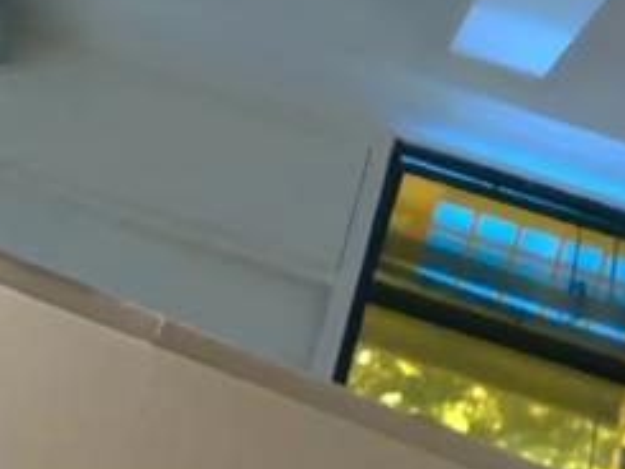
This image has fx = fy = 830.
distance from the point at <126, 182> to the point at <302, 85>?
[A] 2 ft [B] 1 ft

A

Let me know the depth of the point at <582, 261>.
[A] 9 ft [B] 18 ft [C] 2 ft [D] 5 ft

A

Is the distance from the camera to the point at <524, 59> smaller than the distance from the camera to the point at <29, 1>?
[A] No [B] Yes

B

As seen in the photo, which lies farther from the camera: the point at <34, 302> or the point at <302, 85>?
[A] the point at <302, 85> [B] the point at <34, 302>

A

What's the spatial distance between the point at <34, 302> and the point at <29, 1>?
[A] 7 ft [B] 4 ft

A

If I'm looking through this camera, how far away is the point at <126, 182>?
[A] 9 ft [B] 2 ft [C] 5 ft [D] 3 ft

A

